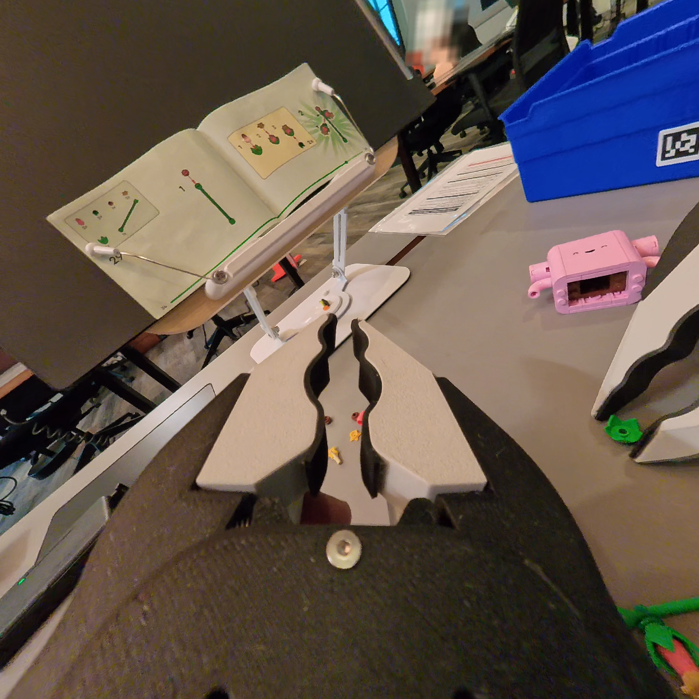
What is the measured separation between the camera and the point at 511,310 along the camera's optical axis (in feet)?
0.83

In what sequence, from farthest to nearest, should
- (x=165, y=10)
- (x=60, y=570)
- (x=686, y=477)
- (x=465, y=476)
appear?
1. (x=60, y=570)
2. (x=165, y=10)
3. (x=686, y=477)
4. (x=465, y=476)

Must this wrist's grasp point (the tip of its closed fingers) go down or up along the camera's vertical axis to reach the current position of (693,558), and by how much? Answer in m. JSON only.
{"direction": "down", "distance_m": 0.096}

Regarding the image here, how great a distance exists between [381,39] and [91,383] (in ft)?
7.24

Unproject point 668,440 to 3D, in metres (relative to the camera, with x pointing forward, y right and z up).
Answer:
(0.127, 0.138, -0.039)

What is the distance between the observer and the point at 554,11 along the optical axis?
152.9cm

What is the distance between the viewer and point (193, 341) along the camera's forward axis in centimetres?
290.1

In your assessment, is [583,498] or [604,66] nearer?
[583,498]

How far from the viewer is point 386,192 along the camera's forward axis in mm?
3392

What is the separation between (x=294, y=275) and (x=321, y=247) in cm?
126.3

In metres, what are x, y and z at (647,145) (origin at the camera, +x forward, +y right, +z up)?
(0.258, 0.262, 0.179)

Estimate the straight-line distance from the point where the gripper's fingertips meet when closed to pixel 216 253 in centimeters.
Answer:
16.0

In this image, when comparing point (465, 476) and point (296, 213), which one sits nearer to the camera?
point (465, 476)

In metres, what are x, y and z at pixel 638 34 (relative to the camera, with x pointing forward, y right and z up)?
(0.336, 0.330, 0.361)

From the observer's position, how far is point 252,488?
6.3 cm

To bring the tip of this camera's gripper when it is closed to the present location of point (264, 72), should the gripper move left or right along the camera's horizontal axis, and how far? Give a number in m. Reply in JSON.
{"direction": "left", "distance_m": 0.079}

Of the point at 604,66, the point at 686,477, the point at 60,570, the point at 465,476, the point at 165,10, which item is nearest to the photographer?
the point at 465,476

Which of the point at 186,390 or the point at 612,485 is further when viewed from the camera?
the point at 186,390

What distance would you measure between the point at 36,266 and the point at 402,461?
0.942 feet

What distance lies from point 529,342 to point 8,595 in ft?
1.69

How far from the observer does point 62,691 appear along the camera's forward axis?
1.47 inches

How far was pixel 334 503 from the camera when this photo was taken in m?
0.19

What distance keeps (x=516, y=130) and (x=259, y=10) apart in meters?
0.28

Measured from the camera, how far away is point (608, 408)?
154 millimetres

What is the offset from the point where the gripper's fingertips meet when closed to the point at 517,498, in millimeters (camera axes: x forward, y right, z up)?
(-91, 35, -46)

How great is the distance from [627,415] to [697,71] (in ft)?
0.86

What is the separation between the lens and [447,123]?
90.56 inches
